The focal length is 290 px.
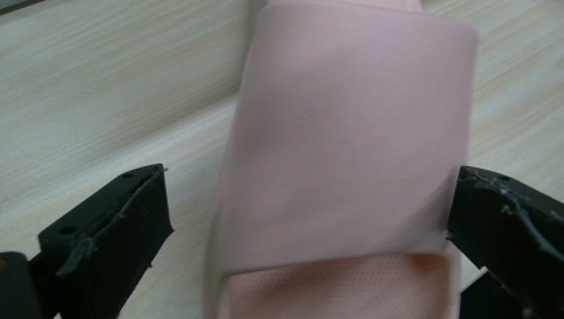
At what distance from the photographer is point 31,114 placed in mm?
150

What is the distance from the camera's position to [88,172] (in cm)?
14.7

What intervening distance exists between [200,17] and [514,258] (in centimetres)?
18.9

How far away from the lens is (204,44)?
0.570 ft

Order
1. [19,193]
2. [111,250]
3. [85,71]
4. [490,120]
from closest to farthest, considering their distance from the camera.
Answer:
[111,250]
[19,193]
[85,71]
[490,120]

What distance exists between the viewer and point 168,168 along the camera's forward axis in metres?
0.15

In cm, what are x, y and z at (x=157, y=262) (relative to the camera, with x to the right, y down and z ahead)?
(-6.0, 5.0, 13.9)

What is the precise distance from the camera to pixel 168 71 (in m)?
0.17

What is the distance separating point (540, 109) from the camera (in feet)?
0.61

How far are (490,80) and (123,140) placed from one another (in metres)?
0.23

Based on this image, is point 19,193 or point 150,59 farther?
point 150,59

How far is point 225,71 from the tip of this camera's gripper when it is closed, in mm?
93

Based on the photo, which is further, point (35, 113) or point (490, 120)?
point (490, 120)

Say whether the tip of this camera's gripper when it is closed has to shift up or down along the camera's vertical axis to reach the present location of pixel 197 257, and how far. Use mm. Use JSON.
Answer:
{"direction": "down", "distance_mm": 41}

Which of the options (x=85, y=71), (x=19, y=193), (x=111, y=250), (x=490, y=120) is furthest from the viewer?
(x=490, y=120)

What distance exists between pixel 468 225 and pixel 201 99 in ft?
0.46

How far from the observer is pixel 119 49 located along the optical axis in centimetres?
16.6

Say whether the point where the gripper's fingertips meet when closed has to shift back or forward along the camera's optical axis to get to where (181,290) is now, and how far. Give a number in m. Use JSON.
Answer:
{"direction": "forward", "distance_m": 0.024}

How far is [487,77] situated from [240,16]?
0.544 ft

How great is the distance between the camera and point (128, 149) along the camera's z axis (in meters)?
0.15

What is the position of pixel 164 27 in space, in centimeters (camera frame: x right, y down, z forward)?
(-7.1, -8.0, 17.3)

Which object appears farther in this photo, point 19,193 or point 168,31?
point 168,31

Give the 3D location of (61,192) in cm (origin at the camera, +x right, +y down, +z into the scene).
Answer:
(-11.0, 1.6, 14.3)

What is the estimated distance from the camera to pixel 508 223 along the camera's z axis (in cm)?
7.0

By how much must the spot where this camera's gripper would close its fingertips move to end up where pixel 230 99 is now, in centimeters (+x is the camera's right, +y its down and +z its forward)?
(-3.9, -4.3, 5.3)

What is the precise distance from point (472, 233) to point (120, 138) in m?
0.16
